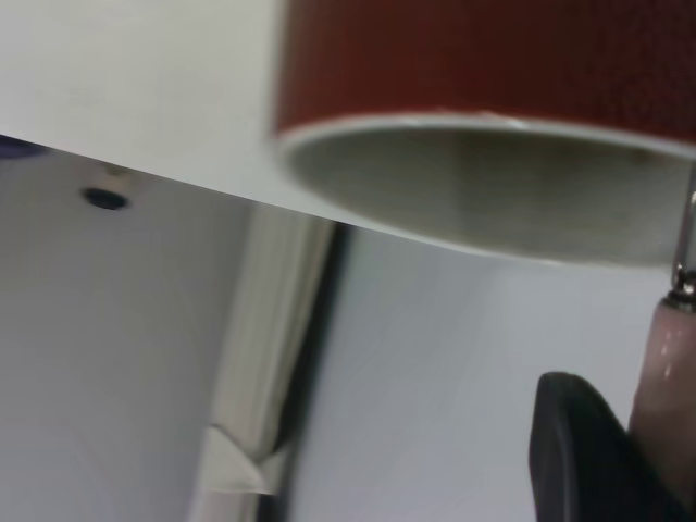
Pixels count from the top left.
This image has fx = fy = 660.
Is the spot at x=136, y=389 or the spot at x=275, y=422 the nearer one?

the spot at x=275, y=422

Is the spot at x=594, y=400 or the spot at x=39, y=386 the nearer one?

the spot at x=594, y=400

From where this photo was taken, how far away is the spot at x=207, y=264?

about 1.30 m

How far does the camera sit from the spot at x=187, y=335?

about 1.29 m

How far back from the lens is the spot at x=230, y=307?

about 1.31 m

Could you work out the distance between the spot at x=39, y=386 and the spot at x=187, y=335?

about 0.27 m

